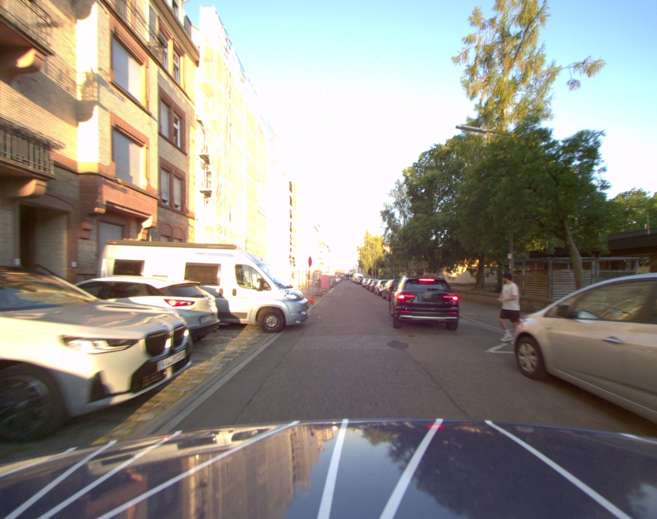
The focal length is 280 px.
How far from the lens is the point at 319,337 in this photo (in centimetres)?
773

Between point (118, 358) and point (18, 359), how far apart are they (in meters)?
0.72

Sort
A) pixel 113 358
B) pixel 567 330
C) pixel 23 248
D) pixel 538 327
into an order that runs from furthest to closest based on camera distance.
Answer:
1. pixel 23 248
2. pixel 538 327
3. pixel 567 330
4. pixel 113 358

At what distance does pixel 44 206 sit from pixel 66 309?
7079mm

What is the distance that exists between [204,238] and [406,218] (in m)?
29.2

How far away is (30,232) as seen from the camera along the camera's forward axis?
9.71m

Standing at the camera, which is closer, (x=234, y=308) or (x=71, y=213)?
(x=234, y=308)

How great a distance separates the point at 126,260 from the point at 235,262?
10.1ft

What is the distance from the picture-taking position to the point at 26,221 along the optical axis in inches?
381

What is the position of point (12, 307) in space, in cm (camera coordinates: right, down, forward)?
(-454, 71, 429)

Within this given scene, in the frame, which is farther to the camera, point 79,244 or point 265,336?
point 79,244

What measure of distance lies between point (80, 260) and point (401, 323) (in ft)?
35.2

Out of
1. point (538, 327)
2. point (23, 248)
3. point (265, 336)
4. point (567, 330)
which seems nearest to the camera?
point (567, 330)

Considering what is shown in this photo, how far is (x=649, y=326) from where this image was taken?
2347 mm

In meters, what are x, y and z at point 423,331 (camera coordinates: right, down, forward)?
(2.95, 2.20, 8.19)

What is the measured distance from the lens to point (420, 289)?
289 inches

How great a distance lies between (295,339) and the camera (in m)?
7.63

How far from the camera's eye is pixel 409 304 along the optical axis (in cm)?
727

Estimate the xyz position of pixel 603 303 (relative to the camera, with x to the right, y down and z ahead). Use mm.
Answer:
(3097, 487, 2892)

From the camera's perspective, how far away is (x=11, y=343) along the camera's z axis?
2.76 m

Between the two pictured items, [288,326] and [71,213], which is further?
[71,213]

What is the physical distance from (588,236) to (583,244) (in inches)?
70.5

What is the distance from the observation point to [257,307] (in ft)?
25.7
